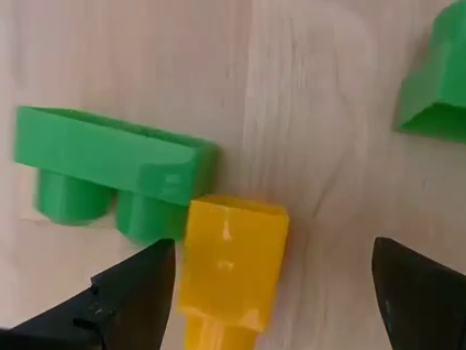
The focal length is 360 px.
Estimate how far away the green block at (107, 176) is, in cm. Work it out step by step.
True size ≈ 5.8 cm
Endpoints: (16, 155), (194, 197)
Size in the image = sqrt((194 - 16)^2 + (197 - 155)^2) = 183 px
Depth = focal length * true size / size in the image = 360 * 5.8 / 183 = 11.4 cm
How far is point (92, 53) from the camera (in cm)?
13.9
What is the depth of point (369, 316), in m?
0.14
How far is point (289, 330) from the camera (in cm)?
14.0
